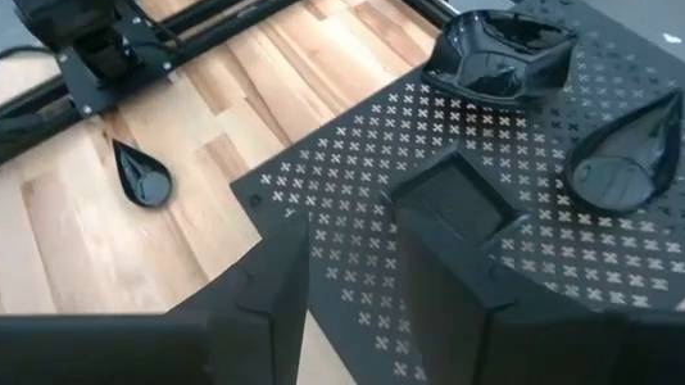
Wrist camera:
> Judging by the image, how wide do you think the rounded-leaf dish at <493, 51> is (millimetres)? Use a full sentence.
The breadth of the rounded-leaf dish at <493, 51> is about 88mm.
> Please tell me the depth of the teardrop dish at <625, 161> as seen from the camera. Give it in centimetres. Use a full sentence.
Seen from the camera, the teardrop dish at <625, 161> lies at a depth of 24.3cm.
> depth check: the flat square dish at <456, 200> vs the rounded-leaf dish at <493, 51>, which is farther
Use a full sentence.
In this photo, of the flat square dish at <456, 200> and the rounded-leaf dish at <493, 51>, the more distant one is the rounded-leaf dish.
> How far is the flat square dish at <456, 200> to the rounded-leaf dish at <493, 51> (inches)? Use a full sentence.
The vector from the flat square dish at <456, 200> to the rounded-leaf dish at <493, 51> has a length of 4.7in.
